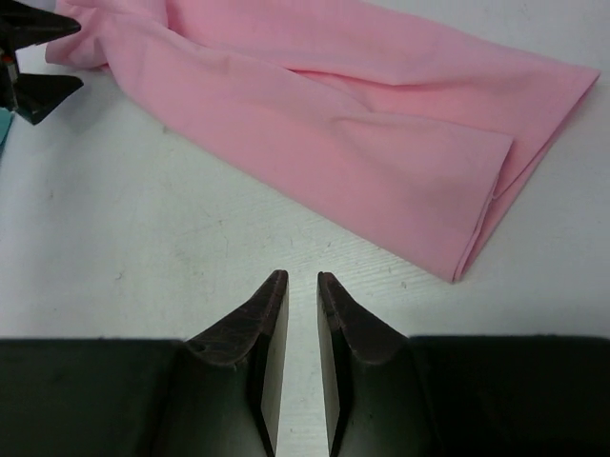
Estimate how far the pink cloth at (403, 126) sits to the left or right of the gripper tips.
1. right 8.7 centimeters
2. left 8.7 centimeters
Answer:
1
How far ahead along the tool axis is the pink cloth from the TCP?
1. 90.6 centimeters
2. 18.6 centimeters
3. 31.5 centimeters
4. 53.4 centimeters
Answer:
2
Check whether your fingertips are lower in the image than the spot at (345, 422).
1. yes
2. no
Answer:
2
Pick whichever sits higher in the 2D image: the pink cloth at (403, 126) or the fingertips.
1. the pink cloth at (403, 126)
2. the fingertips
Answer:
1
